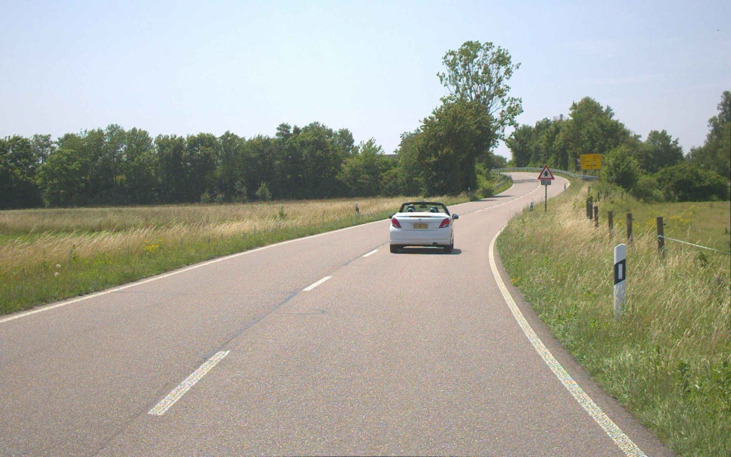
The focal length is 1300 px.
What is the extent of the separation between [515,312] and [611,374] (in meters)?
6.17

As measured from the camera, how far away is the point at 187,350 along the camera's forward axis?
13.2 m

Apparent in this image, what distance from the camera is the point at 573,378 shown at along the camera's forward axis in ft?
37.2

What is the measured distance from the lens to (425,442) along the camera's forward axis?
27.2ft

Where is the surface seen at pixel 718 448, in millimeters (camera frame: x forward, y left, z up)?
(7604, -2071, -1300)

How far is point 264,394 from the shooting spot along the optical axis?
1036cm

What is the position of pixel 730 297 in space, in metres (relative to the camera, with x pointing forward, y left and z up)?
(15.83, -4.46, -0.89)

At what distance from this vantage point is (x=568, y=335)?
1437cm

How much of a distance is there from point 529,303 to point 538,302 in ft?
0.44

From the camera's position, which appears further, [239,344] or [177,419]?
[239,344]

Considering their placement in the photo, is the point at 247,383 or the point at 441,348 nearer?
the point at 247,383

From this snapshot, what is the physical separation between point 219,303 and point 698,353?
9118 mm

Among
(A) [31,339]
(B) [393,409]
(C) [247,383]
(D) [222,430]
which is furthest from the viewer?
(A) [31,339]

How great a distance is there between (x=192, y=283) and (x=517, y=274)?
6.71 meters

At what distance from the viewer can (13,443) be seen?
8150 millimetres

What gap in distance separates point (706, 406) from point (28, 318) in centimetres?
1035

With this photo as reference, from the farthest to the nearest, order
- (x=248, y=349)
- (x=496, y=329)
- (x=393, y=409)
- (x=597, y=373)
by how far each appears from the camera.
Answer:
(x=496, y=329), (x=248, y=349), (x=597, y=373), (x=393, y=409)

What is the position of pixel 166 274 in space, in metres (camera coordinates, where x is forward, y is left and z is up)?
(25.33, 3.82, -0.98)

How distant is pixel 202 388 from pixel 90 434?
2.09m

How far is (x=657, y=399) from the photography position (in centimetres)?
951

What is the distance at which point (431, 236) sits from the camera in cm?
3406

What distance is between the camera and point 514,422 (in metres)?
9.15

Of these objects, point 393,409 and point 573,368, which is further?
point 573,368
